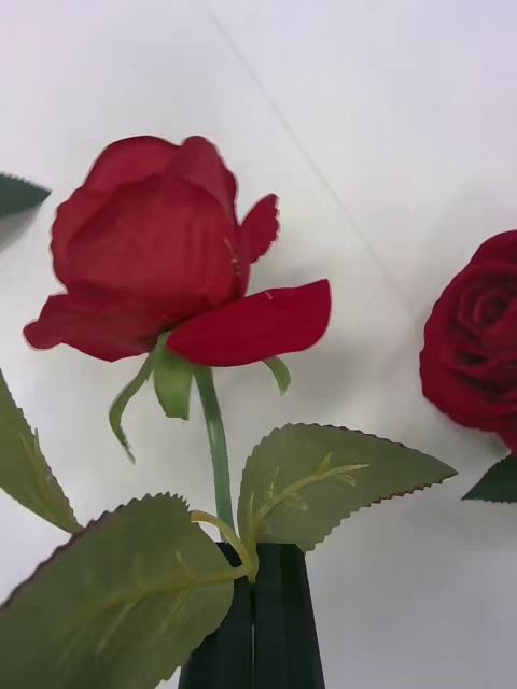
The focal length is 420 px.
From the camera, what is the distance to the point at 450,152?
0.214m

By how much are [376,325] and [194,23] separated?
17.6 cm

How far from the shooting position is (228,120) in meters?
0.205

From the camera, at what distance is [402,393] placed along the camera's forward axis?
0.202 meters

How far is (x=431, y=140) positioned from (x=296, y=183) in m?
0.075

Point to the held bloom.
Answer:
(163, 248)

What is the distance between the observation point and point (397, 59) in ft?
0.708

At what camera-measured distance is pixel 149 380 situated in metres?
0.191

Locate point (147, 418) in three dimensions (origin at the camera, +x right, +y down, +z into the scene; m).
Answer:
(-0.049, 0.033, 0.191)

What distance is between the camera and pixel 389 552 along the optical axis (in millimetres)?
195

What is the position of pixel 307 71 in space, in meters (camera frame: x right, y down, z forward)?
(0.026, -0.138, 0.211)

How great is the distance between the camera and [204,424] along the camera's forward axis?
0.193 meters

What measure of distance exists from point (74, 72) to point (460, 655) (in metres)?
0.330

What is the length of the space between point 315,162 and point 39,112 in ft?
0.438

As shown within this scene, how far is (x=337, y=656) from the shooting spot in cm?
18.9
